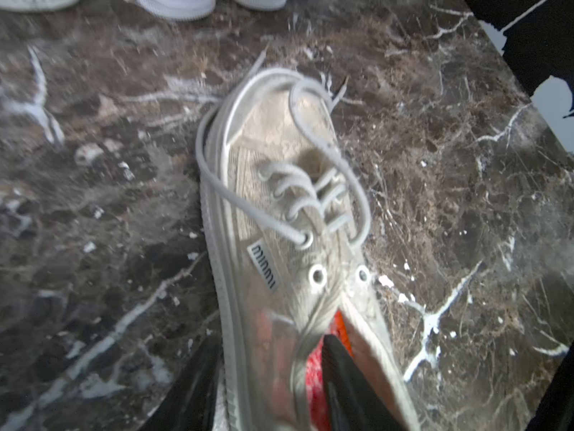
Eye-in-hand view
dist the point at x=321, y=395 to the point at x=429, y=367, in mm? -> 161 mm
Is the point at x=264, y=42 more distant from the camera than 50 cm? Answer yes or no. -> no
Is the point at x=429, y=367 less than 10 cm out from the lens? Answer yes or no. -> no
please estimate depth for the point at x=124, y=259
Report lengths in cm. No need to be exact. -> 14 cm
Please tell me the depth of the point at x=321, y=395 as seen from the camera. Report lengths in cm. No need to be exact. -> 10 cm
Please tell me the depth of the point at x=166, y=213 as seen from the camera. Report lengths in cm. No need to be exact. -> 16 cm
